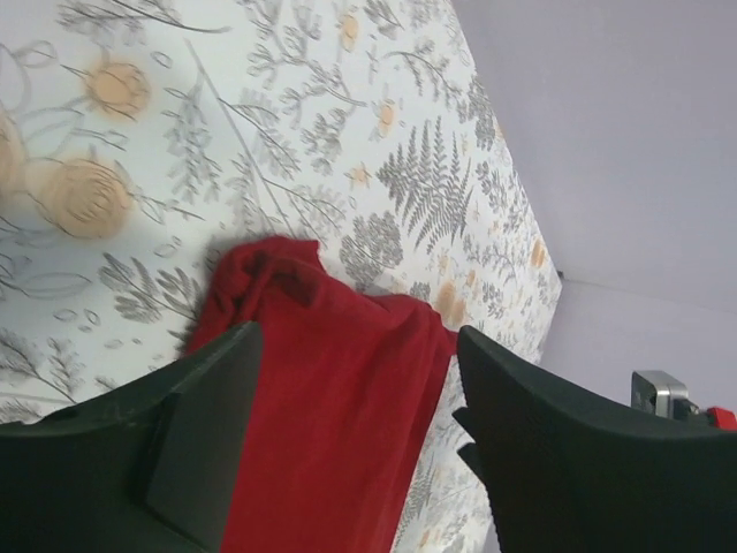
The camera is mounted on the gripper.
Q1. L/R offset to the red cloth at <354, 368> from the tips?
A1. left: 0.2 cm

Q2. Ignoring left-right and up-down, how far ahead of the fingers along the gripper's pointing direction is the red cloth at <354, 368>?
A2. approximately 5.0 cm

